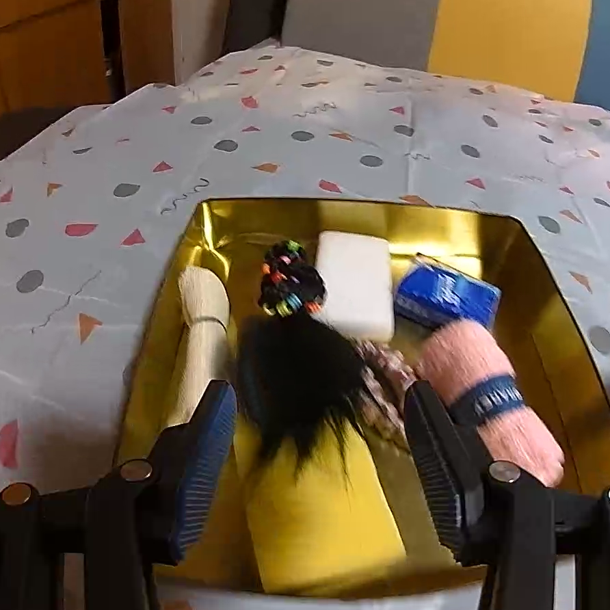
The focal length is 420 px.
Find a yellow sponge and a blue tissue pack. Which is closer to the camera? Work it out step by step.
Yellow sponge: at (322, 529), depth ≈ 17.3 cm
Blue tissue pack: at (436, 295), depth ≈ 29.2 cm
Compare the depths: 17.3 < 29.2
Answer: yellow sponge
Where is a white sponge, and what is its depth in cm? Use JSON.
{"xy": [353, 264], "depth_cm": 31.9}
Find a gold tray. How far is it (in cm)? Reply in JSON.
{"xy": [227, 236], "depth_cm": 36.2}
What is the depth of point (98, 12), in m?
0.874
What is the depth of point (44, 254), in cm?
34.4
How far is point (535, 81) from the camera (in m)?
0.855
